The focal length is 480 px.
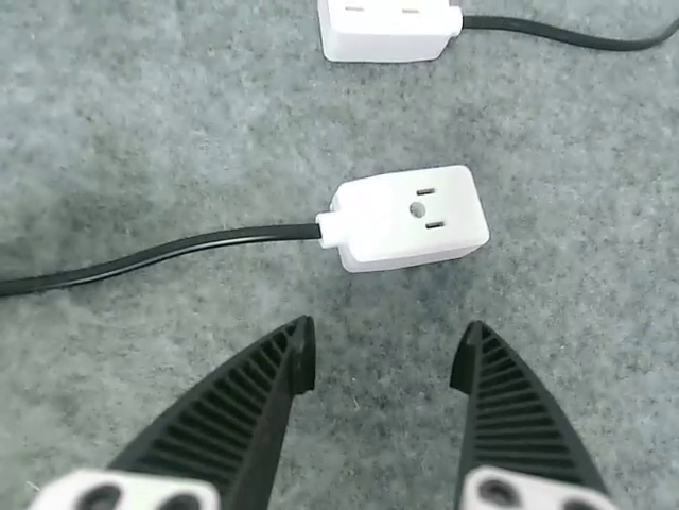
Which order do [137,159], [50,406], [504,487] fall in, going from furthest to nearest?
[137,159] > [50,406] > [504,487]

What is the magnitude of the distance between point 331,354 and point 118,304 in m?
0.07

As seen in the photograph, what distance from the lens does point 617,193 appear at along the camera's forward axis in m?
0.20

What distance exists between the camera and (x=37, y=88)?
169 millimetres

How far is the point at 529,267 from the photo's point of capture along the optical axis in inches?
7.32

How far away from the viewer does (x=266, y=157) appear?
17.7 centimetres

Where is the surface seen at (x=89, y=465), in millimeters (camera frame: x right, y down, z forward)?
(-77, 62, 141)

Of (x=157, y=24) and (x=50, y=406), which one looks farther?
(x=157, y=24)

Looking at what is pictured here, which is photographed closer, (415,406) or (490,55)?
(415,406)

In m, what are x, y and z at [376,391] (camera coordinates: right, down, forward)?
(0.009, 0.046, 0.162)

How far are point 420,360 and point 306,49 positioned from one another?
0.427ft

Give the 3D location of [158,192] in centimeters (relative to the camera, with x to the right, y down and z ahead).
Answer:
(-6.6, -2.2, 16.6)

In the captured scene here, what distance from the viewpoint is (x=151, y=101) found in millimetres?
175

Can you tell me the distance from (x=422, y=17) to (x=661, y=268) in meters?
0.14

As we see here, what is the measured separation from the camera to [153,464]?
3.13 inches

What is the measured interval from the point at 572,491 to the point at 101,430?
13.1 centimetres

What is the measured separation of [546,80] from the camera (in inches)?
8.39

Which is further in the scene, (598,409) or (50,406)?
(598,409)

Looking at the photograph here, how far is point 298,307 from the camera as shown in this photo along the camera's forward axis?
0.539ft

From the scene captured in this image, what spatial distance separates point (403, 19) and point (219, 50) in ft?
0.24

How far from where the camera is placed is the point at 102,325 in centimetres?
15.2

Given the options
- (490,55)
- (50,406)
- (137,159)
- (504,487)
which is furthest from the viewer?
(490,55)

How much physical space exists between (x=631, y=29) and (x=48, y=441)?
293 mm
